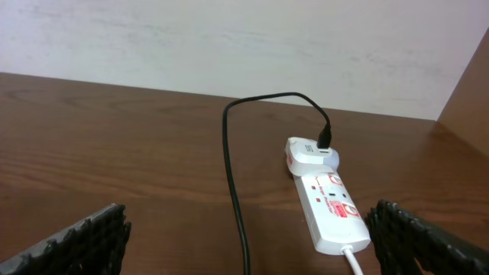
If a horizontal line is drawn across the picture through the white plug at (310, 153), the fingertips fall below it.
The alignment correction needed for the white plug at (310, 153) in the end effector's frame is 9 cm to the right and 9 cm down.
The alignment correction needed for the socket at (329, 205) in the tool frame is 10 cm to the right and 13 cm down.
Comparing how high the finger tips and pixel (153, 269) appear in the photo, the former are higher.
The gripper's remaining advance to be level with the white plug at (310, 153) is 23 cm.
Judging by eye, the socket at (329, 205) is 30 cm from the camera.
